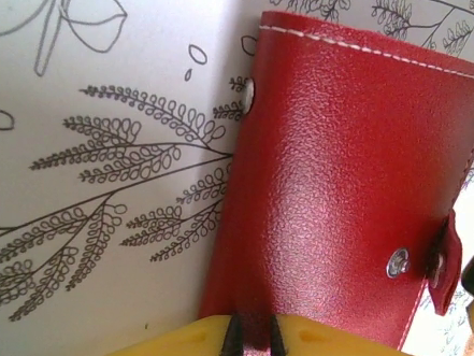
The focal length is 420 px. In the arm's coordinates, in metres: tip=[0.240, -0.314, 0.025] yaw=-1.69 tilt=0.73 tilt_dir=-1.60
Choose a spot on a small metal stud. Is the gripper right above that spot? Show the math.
Small metal stud: pixel (398, 264)
Going straight down, the gripper lands at: (253, 332)
Offset right in the picture ≈ 0.044 m
Offset up in the picture ≈ 0.002 m
Picture right, in the arm's axes = (cos(yaw), sin(yaw)) = (cos(-1.69), sin(-1.69)) = (-0.119, -0.993)
Picture up, in the arm's axes = (-sin(yaw), cos(yaw)) = (0.993, -0.119)
Move = offset right × picture right + offset up × picture up = 0.044 × (-0.119, -0.993) + 0.002 × (0.993, -0.119) = (-0.003, -0.044) m
Target = tip + move = (0.240, -0.314) + (-0.003, -0.044) = (0.237, -0.358) m
Length of the move = √((-0.003)² + (-0.044)²) = 0.044 m
Lined up (within 0.02 m)? 0.044 ≥ 0.02, so no
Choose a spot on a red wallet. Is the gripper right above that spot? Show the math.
Red wallet: pixel (362, 129)
Going straight down, the gripper lands at: (253, 332)
Offset right in the picture ≈ 0.023 m
Offset up in the picture ≈ 0.044 m
Picture right, in the arm's axes = (cos(yaw), sin(yaw)) = (cos(-1.69), sin(-1.69)) = (-0.119, -0.993)
Picture up, in the arm's axes = (-sin(yaw), cos(yaw)) = (0.993, -0.119)
Move = offset right × picture right + offset up × picture up = 0.023 × (-0.119, -0.993) + 0.044 × (0.993, -0.119) = (0.041, -0.028) m
Target = tip + move = (0.240, -0.314) + (0.041, -0.028) = (0.281, -0.342) m
Length of the move = √(0.041² + (-0.028)²) = 0.050 m
Lined up (within 0.02 m)? 0.050 ≥ 0.02, so no
